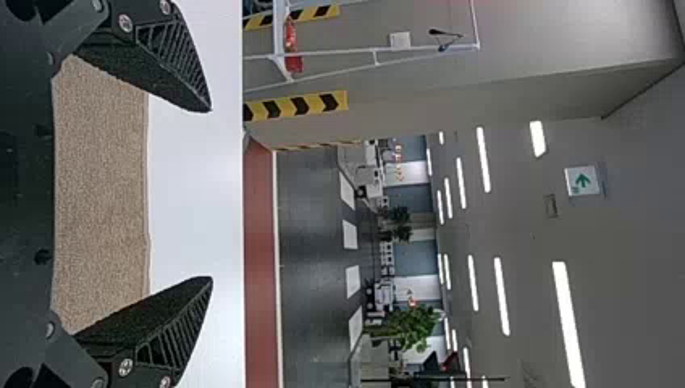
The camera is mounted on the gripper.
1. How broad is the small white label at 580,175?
23.1 cm
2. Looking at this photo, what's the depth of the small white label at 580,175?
278.3 cm
